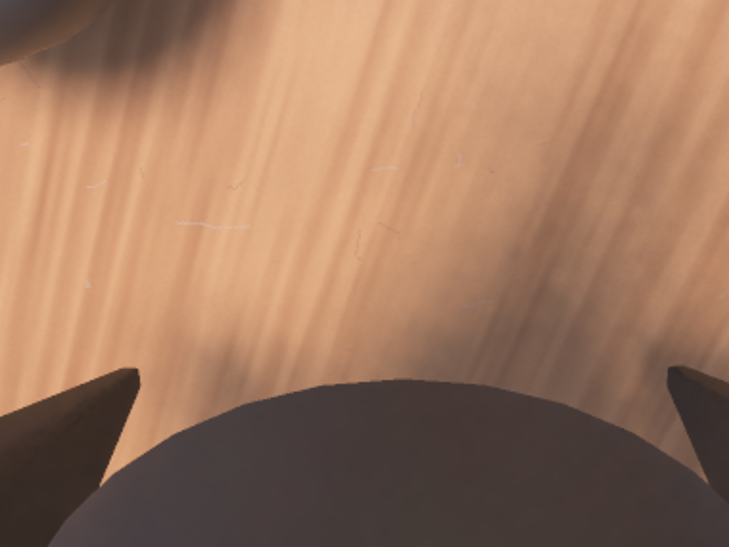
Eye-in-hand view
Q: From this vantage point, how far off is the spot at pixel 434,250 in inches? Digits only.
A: 6.0
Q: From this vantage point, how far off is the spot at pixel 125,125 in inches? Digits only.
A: 5.8
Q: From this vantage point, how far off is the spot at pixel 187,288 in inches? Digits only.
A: 6.3
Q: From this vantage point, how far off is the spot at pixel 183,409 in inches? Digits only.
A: 6.8
